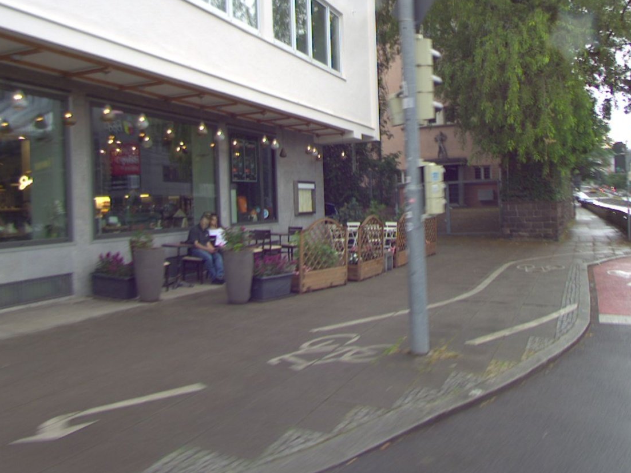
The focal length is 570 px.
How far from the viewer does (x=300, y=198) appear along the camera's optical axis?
15.7m

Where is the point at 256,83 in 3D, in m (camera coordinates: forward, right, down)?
(11.15, -1.18, -2.93)

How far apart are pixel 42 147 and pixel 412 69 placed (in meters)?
6.13

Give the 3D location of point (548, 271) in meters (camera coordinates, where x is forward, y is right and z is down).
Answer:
(11.21, 4.64, 0.67)

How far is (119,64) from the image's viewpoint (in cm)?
802

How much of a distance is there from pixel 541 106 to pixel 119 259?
1402 centimetres

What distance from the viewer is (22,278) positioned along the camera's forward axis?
7924 millimetres

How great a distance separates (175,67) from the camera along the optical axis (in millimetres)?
8839

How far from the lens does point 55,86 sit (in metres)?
8.34

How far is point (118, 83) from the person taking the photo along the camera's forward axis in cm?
915

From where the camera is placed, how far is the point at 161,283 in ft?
28.3

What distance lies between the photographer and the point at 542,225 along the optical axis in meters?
19.4

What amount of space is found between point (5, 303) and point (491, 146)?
1561 centimetres

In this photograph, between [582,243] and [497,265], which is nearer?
[497,265]

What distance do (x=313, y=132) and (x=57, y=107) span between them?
8.77 m

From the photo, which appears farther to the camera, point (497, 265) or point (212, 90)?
point (497, 265)

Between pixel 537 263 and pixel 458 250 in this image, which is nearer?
pixel 537 263

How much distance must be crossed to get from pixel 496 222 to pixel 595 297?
16.7 m

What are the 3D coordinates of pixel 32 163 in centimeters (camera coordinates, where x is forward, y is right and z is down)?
(886, -435, -110)

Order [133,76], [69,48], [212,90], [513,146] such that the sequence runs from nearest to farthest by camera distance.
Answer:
[69,48], [133,76], [212,90], [513,146]

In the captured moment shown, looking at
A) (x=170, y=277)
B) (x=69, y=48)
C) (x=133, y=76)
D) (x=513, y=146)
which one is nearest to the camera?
(x=69, y=48)

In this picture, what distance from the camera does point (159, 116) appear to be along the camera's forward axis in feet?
33.2

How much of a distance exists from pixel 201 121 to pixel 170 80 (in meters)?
1.02
